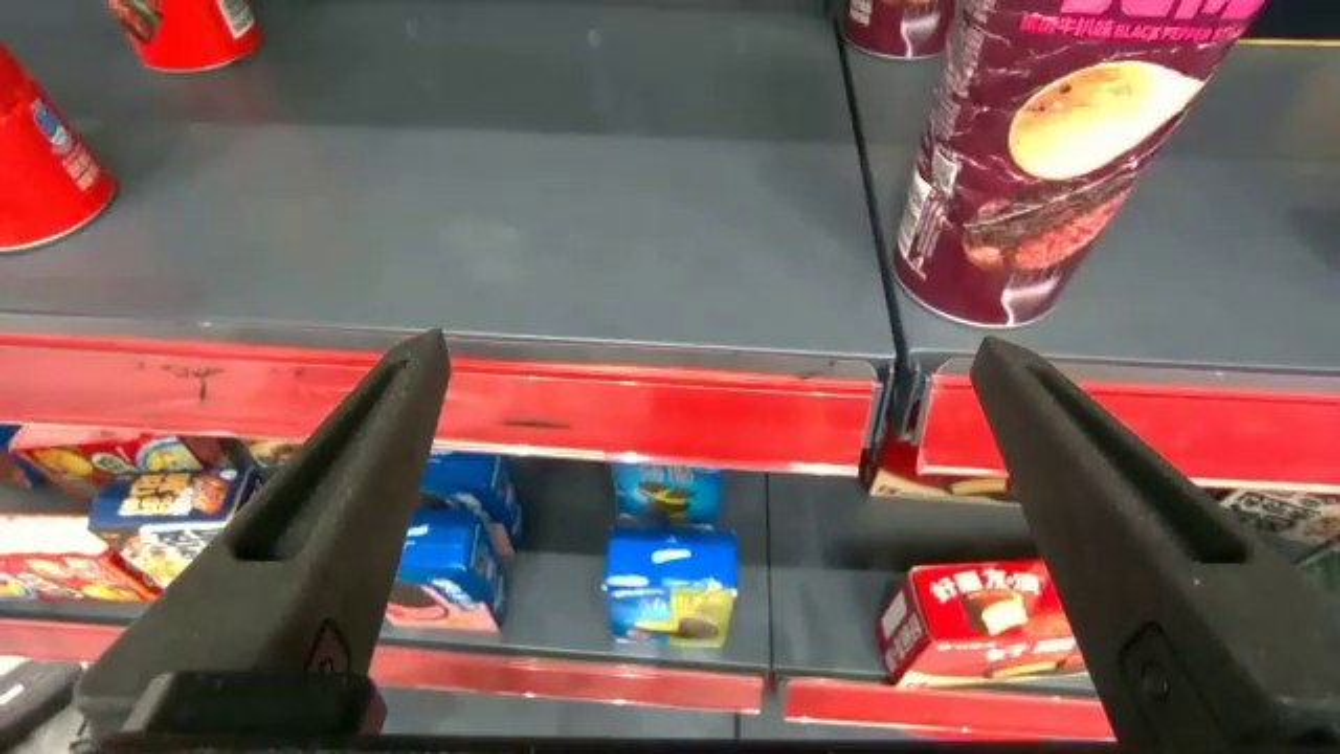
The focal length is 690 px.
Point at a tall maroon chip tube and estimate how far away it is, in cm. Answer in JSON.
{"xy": [1077, 74], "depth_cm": 18.4}
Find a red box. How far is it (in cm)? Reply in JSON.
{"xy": [974, 627], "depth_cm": 48.6}
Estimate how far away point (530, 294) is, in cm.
26.5
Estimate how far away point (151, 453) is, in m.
0.61
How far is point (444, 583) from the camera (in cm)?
51.7
